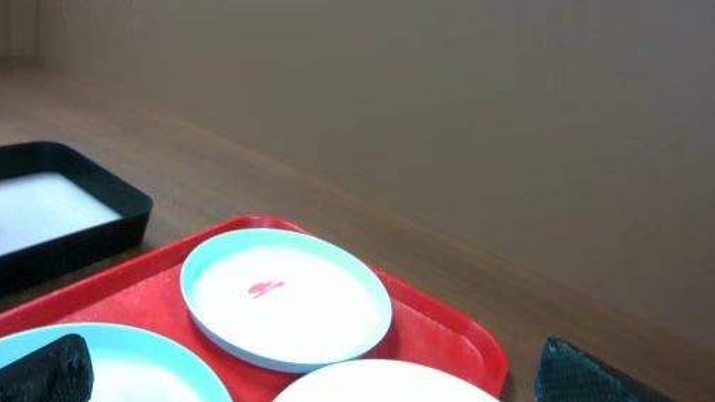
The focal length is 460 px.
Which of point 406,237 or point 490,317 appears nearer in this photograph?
point 490,317

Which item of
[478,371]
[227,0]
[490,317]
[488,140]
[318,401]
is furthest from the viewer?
[227,0]

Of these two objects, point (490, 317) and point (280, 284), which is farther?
point (490, 317)

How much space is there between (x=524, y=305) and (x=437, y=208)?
0.168 metres

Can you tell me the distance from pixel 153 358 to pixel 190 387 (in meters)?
0.033

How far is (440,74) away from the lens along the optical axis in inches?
23.15

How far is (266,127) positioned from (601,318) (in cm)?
51.2

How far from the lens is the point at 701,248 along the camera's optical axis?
1.736 ft

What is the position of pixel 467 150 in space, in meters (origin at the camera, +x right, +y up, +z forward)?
(0.137, 0.064, 0.600)

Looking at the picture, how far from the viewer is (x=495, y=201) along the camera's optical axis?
1.976ft

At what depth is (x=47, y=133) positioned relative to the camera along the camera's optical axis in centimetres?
58.5

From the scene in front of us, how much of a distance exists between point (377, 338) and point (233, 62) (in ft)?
1.674

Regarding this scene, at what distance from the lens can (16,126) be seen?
0.575 m

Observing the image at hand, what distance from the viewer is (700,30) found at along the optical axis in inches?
18.88

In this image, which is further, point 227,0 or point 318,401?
point 227,0

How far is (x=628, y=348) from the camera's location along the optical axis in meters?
0.507

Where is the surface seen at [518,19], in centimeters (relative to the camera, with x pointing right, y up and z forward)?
(18.2, 20.7, 53.8)

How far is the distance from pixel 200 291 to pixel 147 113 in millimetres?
493

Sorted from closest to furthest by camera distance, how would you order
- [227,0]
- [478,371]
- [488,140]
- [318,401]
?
[318,401]
[478,371]
[488,140]
[227,0]

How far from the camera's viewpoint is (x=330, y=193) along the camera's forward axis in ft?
2.161

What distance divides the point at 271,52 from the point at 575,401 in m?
0.665

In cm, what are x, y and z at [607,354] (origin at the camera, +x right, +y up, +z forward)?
(24.7, -15.3, 48.7)

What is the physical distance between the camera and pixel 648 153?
52.4 cm
